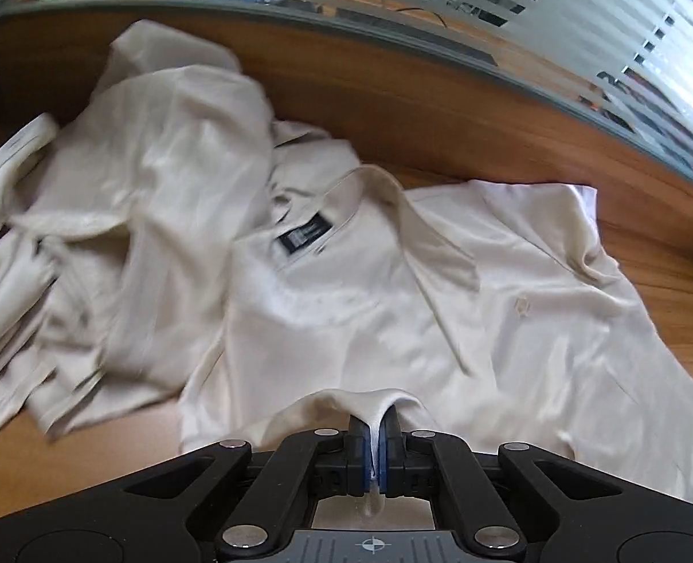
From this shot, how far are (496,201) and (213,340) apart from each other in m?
0.324

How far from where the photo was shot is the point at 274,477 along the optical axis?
7.5 centimetres

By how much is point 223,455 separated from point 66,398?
205 mm

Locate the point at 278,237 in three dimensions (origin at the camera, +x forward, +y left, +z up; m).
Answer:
(0.324, 0.052, 0.033)

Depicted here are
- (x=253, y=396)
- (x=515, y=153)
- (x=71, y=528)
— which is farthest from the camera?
(x=515, y=153)

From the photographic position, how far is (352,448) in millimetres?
98

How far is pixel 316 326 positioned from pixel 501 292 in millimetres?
184

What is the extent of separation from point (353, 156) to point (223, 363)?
0.754 ft

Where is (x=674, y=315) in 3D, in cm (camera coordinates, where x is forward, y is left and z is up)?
(44.7, -43.0, -3.9)

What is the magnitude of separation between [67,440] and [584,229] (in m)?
0.515

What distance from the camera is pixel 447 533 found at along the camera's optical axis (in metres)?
0.057

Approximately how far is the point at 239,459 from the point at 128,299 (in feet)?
0.619

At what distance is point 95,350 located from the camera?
0.236m

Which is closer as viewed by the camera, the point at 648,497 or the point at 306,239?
the point at 648,497

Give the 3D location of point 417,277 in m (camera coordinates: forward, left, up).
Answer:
(0.374, -0.062, 0.004)

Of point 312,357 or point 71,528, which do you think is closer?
point 71,528

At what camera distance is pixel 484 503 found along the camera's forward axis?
64 mm

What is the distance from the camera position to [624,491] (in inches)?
2.41

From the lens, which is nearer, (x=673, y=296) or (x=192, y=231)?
(x=192, y=231)

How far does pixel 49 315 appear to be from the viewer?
229 mm

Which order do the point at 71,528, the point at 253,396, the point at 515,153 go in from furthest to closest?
the point at 515,153 → the point at 253,396 → the point at 71,528

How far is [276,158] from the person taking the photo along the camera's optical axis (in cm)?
37.2

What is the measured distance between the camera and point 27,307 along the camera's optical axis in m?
0.227
